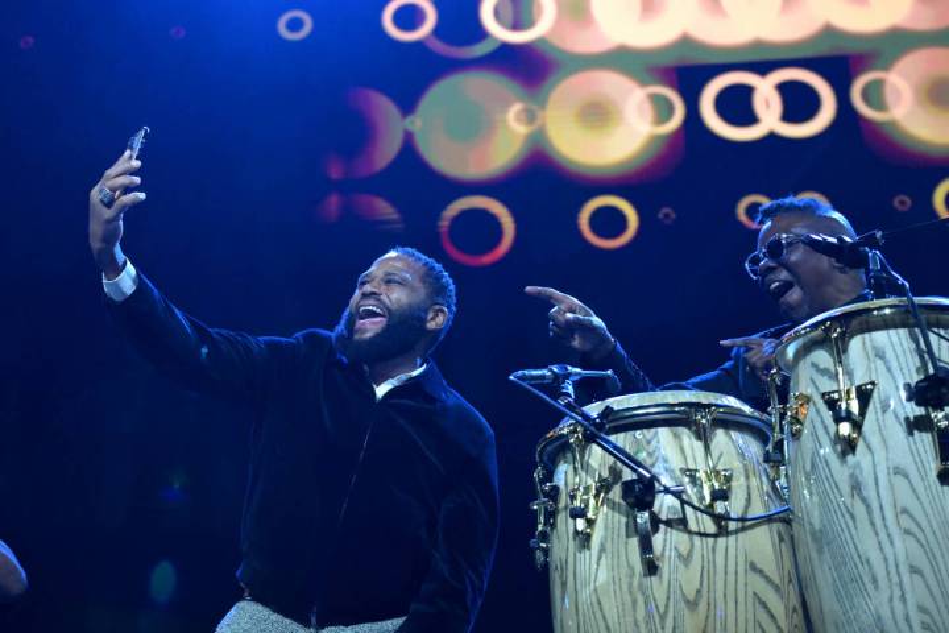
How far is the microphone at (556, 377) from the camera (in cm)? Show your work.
Opposite edges: (517, 379), (611, 370)
True span across the line of sight ≈ 26.2 cm
Apparent span = sqrt((611 - 517)^2 + (379 - 370)^2) = 94 px
Focal length ≈ 1000 px
Depth = focal length * true span / apparent span = 1000 * 26.2 / 94 = 278.7 cm
